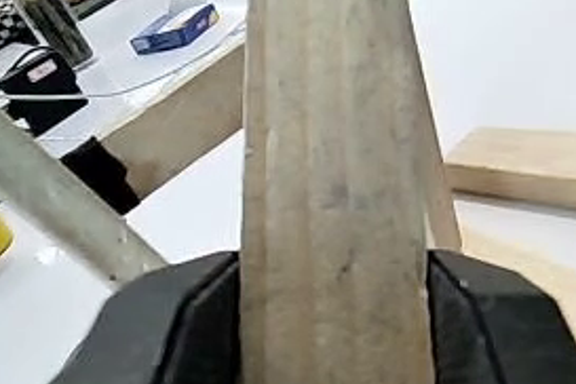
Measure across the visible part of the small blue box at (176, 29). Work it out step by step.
Actual size: about 12.3 cm
Opposite edges: (130, 41), (216, 19)
Apparent size = sqrt((216 - 130)^2 + (41 - 19)^2) = 89 px
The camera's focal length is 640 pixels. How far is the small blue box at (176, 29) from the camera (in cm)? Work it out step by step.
Depth = focal length * actual size / apparent size = 640 * 12.3 / 89 = 88.4 cm
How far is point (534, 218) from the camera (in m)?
0.304
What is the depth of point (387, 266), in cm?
9.0
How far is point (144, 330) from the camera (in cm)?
7.3
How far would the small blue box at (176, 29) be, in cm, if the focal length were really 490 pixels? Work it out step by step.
Depth = focal length * actual size / apparent size = 490 * 12.3 / 89 = 67.7 cm
